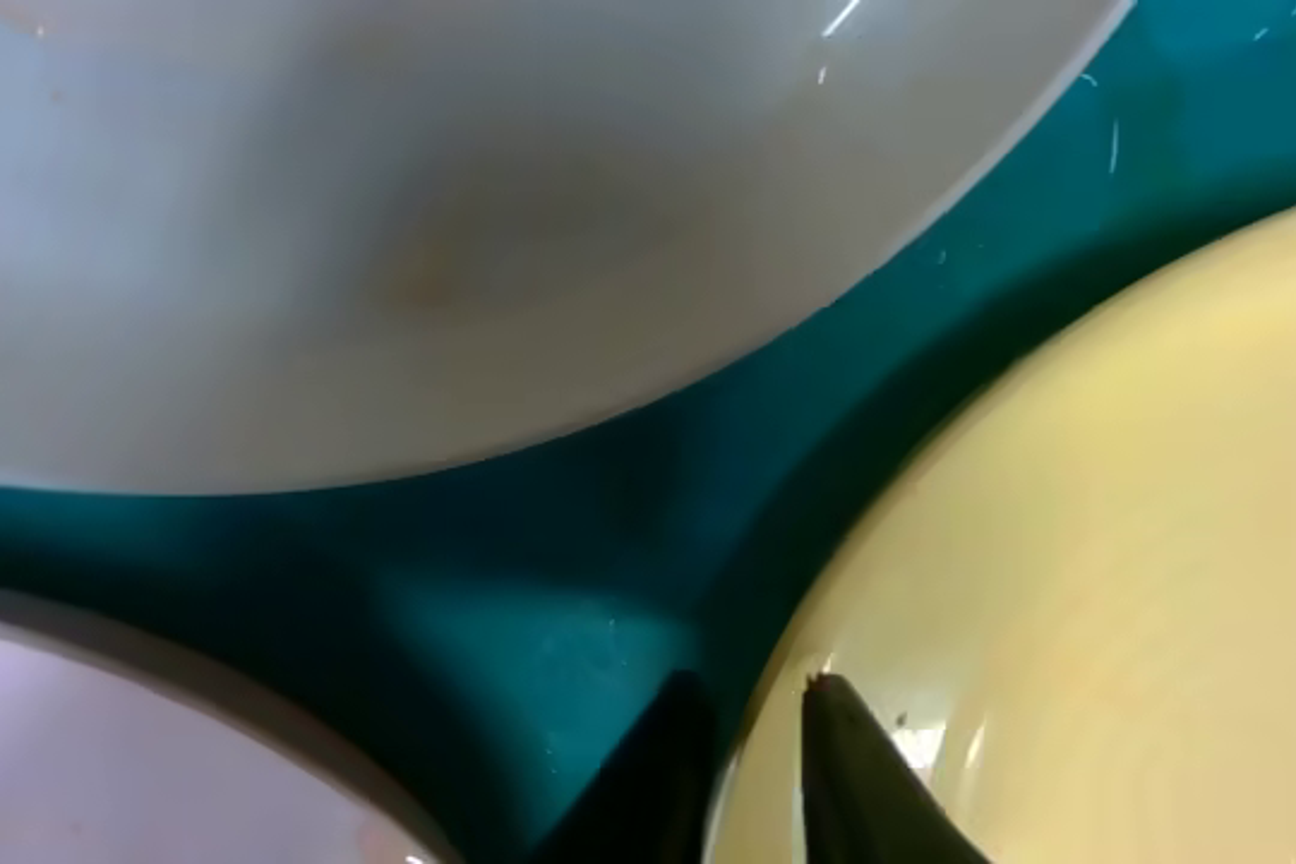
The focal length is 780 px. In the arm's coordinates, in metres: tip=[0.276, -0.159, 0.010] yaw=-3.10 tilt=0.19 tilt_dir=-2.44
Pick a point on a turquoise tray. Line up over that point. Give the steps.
Turquoise tray: pixel (474, 603)
Where the gripper would land: (738, 652)
Offset right in the picture ≈ -0.035 m
Offset up in the picture ≈ 0.008 m
Picture right, in the arm's axes = (cos(yaw), sin(yaw)) = (cos(-3.10), sin(-3.10)) = (-0.999, -0.042)
Picture up, in the arm's axes = (-sin(yaw), cos(yaw)) = (0.042, -0.999)
Move = offset right × picture right + offset up × picture up = -0.035 × (-0.999, -0.042) + 0.008 × (0.042, -0.999) = (0.035, -0.007) m
New position = tip + move = (0.276, -0.159) + (0.035, -0.007) = (0.311, -0.166) m
Distance to move = √(0.035² + (-0.007)²) = 0.036 m
Lined up before the move (within 0.02 m)? 0.036 ≥ 0.02, so no
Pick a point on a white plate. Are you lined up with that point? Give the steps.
White plate: pixel (394, 226)
Where the gripper would land: (738, 652)
Offset right in the picture ≈ -0.038 m
Offset up in the picture ≈ 0.057 m
Picture right, in the arm's axes = (cos(yaw), sin(yaw)) = (cos(-3.10), sin(-3.10)) = (-0.999, -0.042)
Picture up, in the arm's axes = (-sin(yaw), cos(yaw)) = (0.042, -0.999)
Move = offset right × picture right + offset up × picture up = -0.038 × (-0.999, -0.042) + 0.057 × (0.042, -0.999) = (0.040, -0.055) m
New position = tip + move = (0.276, -0.159) + (0.040, -0.055) = (0.316, -0.214) m
Distance to move = √(0.040² + (-0.055)²) = 0.068 m
Lined up (within 0.02 m)? 0.068 ≥ 0.02, so no
